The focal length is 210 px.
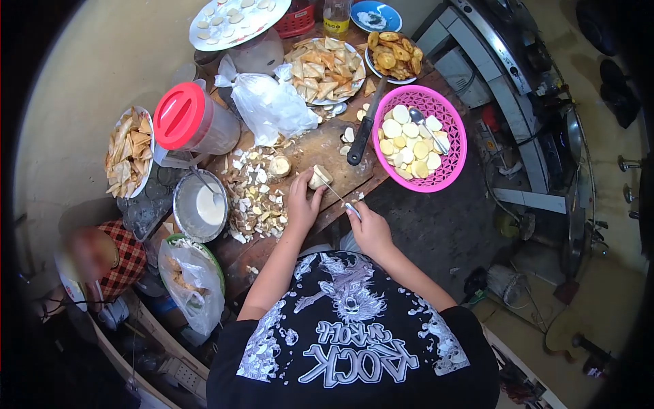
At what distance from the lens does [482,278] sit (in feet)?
5.03

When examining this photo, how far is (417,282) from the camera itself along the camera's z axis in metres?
0.36

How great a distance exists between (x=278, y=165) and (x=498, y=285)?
2.01 metres

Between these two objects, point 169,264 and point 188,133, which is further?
point 169,264

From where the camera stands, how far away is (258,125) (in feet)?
1.44

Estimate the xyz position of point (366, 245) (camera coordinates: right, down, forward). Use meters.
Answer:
(0.060, 0.078, 0.403)

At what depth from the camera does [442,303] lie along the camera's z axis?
0.34m

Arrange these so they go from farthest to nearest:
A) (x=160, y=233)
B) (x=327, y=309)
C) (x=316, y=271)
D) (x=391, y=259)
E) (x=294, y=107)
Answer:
(x=160, y=233)
(x=294, y=107)
(x=391, y=259)
(x=316, y=271)
(x=327, y=309)

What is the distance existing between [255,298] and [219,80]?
43.1cm

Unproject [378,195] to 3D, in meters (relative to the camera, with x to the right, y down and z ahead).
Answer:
(0.272, -0.065, 1.322)

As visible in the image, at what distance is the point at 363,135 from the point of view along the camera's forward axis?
0.40 meters

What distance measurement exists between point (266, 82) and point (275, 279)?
1.434 feet

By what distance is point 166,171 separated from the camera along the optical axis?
401mm

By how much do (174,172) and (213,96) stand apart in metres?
0.24

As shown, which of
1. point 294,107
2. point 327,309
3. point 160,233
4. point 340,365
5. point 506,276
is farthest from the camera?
point 506,276

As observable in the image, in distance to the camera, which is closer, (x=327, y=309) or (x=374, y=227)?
(x=327, y=309)

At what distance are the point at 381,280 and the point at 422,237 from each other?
120.2 centimetres

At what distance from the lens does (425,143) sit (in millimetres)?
509

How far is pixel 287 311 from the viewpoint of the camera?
24.5cm

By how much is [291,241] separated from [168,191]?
40.7 centimetres

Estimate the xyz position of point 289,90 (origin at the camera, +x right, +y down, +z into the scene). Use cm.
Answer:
(-10.2, -25.8, 41.0)

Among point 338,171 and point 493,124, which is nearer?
point 338,171

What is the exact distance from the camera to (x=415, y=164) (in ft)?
1.71
